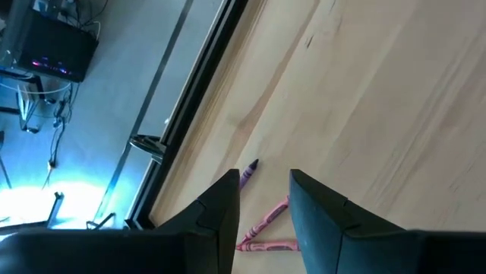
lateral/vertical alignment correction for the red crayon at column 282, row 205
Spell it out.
right three centimetres; down ten centimetres
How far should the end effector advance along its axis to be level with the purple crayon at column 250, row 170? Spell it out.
sixteen centimetres
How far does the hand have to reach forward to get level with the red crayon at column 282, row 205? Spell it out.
twelve centimetres
